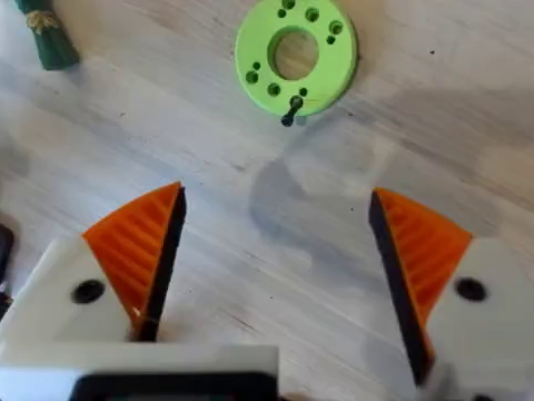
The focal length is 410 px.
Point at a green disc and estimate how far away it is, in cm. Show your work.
Pixel: (324, 68)
Endpoints: (234, 63), (357, 63)
Apparent size = 357 - 234 = 123 px
True size ≈ 9.0 cm
Depth = focal length × true size / apparent size = 410 × 9.0 / 123 = 30.0 cm
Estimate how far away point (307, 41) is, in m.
0.303
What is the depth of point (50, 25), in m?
0.337
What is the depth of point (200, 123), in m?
0.338
